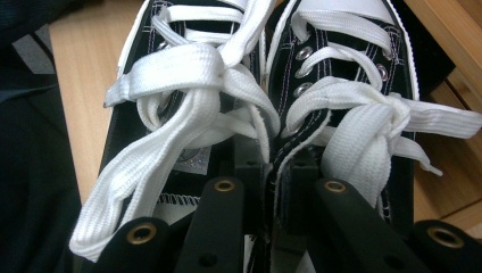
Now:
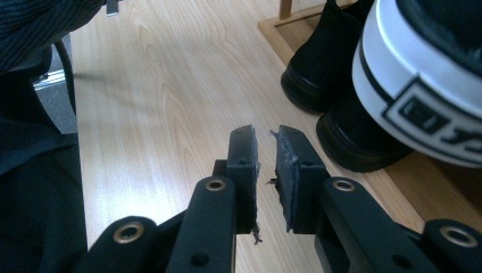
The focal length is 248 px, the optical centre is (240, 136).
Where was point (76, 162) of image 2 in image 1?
[54, 107]
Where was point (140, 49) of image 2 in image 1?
out of view
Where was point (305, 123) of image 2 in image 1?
hidden
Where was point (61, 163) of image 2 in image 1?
[39, 107]
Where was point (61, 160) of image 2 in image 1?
[39, 105]
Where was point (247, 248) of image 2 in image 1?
hidden
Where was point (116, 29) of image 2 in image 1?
out of view
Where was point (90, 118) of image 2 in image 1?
[67, 64]
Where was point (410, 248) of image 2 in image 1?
on the gripper
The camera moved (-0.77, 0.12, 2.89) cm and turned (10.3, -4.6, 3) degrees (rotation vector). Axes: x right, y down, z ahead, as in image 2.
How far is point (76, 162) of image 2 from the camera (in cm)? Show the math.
In image 1: (54, 107)
Lens distortion: small
Corrected for the turn = (54, 107) rotated by (-10.3, 4.6, -3) degrees = (84, 161)
Parallax in x = 84 − 76 = 8 px, too small to triangulate
Depth by eye ≈ 36.8 cm
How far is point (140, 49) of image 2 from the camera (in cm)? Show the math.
In image 1: out of view, so can't triangulate
Depth by eye ≈ 40.4 cm
